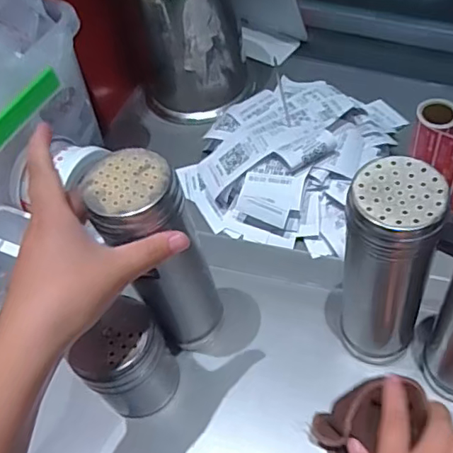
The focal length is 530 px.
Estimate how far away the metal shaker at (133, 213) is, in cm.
41.9
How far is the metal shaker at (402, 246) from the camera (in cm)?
40.9
